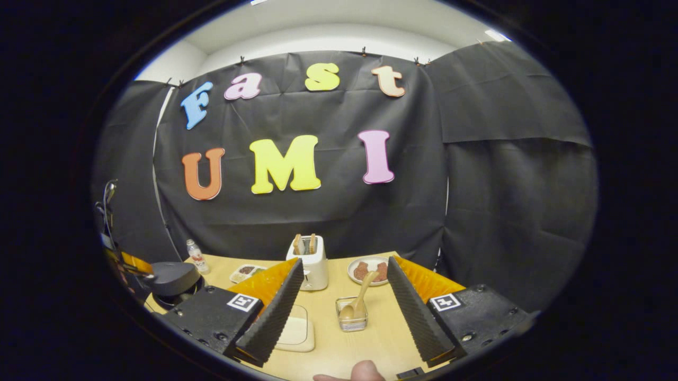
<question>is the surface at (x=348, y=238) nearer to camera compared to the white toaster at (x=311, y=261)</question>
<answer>No.</answer>
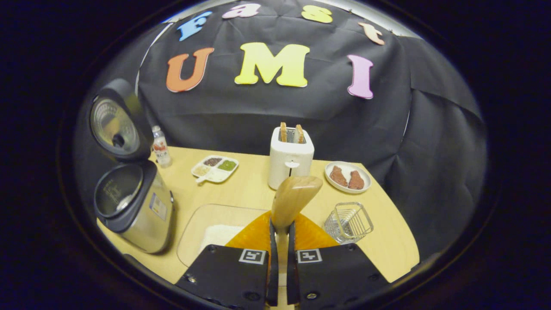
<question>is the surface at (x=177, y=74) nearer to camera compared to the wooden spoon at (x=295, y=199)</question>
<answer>No.</answer>
